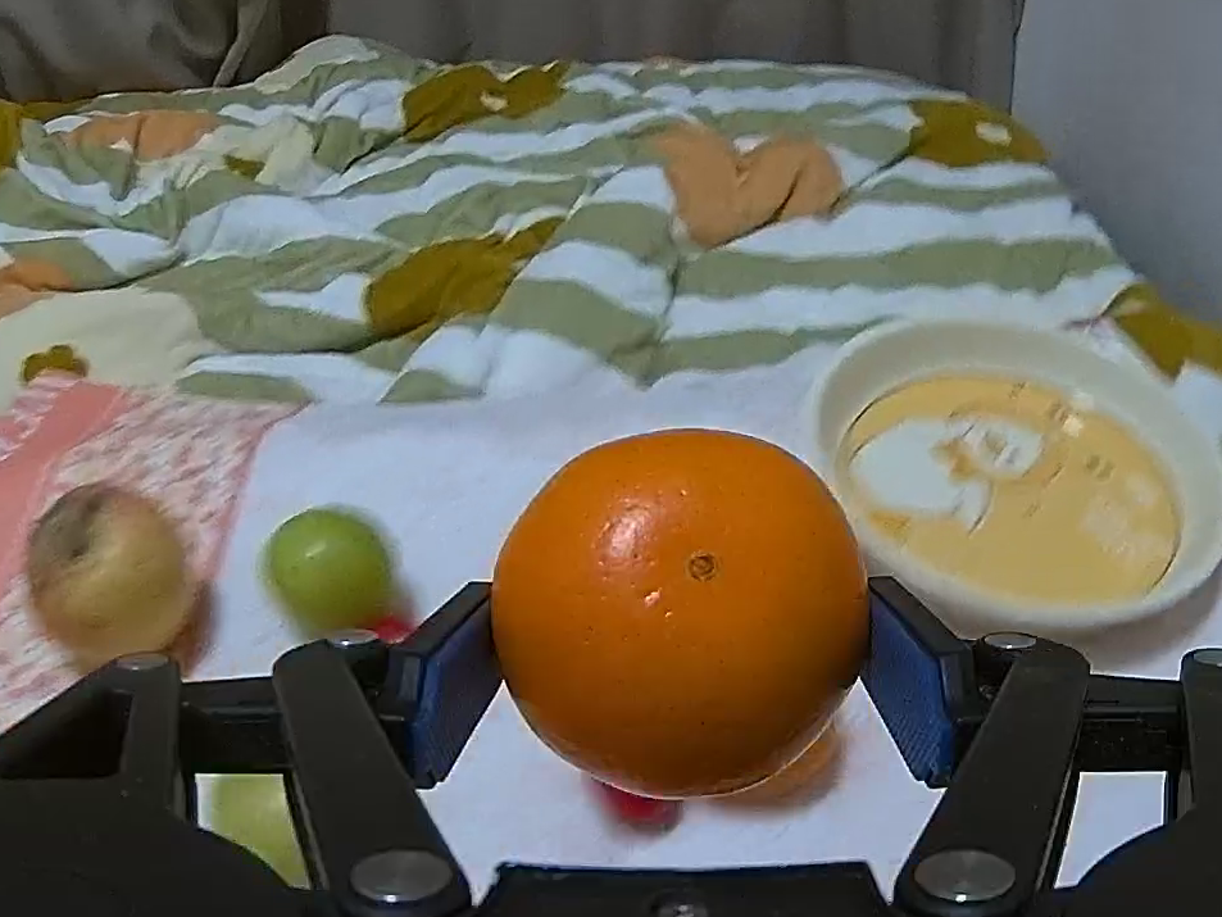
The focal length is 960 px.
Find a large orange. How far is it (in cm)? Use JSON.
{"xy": [680, 591], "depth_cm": 12.5}
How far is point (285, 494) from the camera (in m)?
0.408
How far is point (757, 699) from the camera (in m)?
0.125
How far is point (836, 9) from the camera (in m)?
1.505
